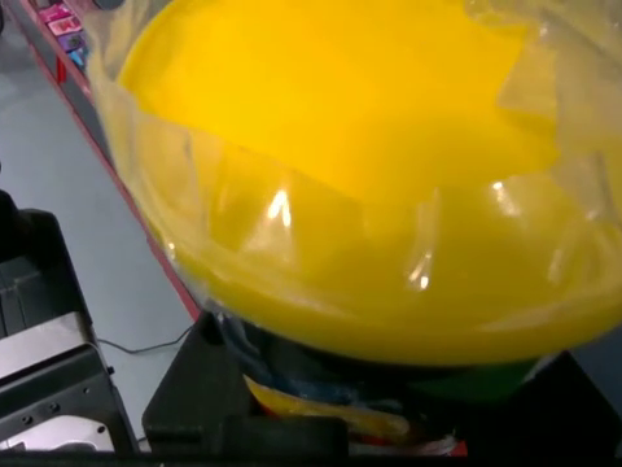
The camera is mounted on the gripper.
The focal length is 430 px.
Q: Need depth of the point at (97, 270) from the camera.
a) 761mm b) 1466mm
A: b
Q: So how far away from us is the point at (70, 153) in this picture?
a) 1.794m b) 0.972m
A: a
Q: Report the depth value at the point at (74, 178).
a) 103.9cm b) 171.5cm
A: b
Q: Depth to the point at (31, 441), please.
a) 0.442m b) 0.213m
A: a
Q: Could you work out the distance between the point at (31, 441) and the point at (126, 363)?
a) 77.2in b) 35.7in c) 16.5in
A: b
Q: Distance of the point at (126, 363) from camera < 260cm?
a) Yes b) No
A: a
